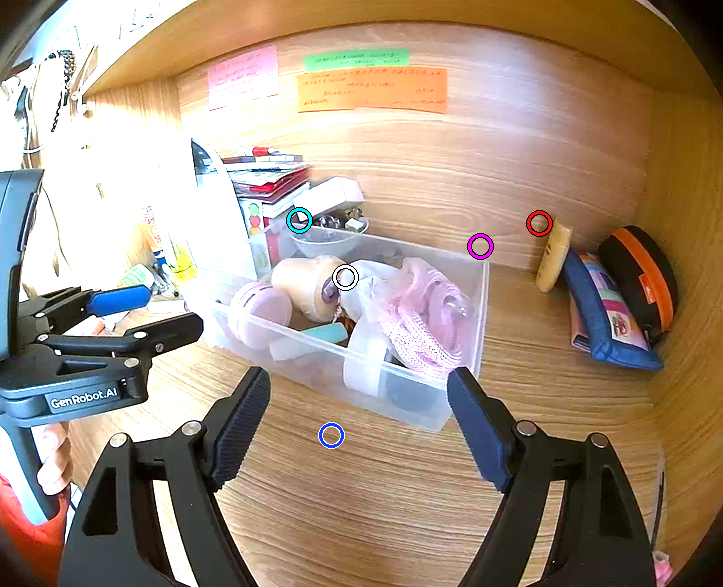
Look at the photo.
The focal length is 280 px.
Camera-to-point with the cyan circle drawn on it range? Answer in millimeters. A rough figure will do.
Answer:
The point with the cyan circle drawn on it sits 364 millimetres from the camera.
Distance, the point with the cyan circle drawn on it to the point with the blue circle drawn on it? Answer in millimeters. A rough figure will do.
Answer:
A straight line from the point with the cyan circle drawn on it to the point with the blue circle drawn on it would be 276 millimetres long.
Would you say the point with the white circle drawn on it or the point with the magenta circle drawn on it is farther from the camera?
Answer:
Of the point with the white circle drawn on it and the point with the magenta circle drawn on it, the more remote from the camera is the point with the magenta circle drawn on it.
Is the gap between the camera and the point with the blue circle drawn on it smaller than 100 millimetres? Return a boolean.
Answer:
false
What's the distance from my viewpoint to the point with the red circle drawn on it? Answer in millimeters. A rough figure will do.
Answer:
The camera is separated from the point with the red circle drawn on it by 320 millimetres.
